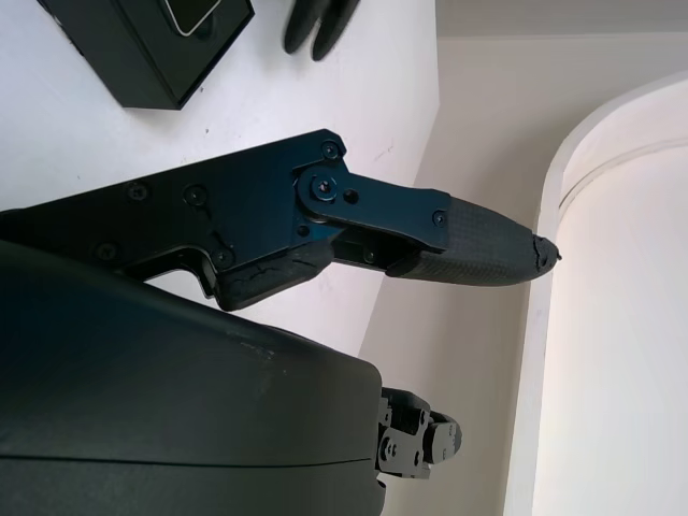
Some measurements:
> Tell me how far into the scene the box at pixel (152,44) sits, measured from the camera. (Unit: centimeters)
18.5 centimetres.
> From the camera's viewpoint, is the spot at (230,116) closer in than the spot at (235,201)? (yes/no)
No.
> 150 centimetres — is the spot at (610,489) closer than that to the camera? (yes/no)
Yes.
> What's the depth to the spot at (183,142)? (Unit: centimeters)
26.5 centimetres.
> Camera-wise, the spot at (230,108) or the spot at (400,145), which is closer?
The spot at (230,108).
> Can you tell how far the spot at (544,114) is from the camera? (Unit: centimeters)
109.7 centimetres.
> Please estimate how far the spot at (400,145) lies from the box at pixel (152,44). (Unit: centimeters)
63.1 centimetres.
